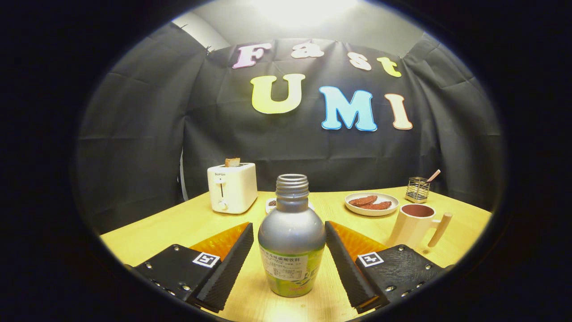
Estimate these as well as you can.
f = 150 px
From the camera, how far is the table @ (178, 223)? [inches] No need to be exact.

11 in.

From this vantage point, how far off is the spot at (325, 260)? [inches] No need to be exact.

8 in.

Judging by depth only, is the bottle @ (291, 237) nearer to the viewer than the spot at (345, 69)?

Yes.

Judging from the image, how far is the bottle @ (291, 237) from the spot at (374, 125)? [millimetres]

834 mm.

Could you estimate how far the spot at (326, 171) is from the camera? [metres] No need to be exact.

0.70 m.

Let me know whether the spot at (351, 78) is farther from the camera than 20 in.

Yes.

